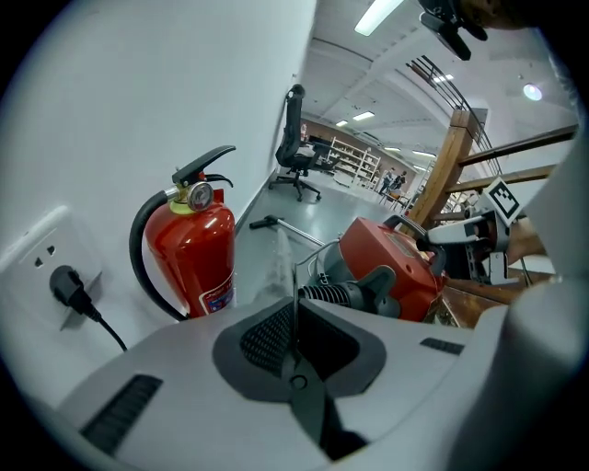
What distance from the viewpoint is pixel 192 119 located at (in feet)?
0.615

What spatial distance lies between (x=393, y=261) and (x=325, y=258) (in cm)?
15.1

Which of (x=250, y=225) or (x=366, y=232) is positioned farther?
(x=250, y=225)

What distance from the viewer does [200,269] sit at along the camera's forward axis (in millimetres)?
163

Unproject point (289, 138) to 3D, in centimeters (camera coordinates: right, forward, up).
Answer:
(-4.6, 126.8, 97.1)

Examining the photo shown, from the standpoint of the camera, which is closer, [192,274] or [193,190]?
[193,190]

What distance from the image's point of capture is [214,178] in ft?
0.614

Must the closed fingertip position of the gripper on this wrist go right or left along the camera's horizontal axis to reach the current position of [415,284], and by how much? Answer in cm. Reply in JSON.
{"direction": "right", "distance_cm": 14.2}

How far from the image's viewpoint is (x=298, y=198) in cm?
146.3

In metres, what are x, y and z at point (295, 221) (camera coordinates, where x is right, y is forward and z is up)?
(0.015, 1.082, 0.086)

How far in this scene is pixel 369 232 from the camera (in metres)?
0.192

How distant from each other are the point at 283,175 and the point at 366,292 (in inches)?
74.40

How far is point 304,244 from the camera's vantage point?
85.1cm

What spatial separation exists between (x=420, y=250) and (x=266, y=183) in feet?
5.183

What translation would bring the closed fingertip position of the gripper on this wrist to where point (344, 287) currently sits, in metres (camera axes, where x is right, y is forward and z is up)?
(0.052, 0.043, -0.013)

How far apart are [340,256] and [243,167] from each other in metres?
0.607

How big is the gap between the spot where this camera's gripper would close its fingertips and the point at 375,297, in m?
0.099

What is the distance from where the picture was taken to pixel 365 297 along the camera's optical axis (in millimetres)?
144

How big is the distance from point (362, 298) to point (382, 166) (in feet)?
19.395

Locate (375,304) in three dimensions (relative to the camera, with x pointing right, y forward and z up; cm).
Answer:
(9.8, 14.1, -8.8)

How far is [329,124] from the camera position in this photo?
4.332 meters

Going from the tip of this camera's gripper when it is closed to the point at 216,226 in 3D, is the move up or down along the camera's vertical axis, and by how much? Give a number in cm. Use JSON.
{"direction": "up", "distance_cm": 6.1}

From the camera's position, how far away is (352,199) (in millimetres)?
2477

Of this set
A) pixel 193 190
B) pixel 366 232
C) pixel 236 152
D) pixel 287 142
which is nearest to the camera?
pixel 193 190

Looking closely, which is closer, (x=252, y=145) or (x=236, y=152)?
(x=236, y=152)

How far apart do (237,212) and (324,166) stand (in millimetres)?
1113

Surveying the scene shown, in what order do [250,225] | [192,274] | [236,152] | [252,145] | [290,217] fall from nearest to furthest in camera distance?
1. [192,274]
2. [236,152]
3. [252,145]
4. [250,225]
5. [290,217]
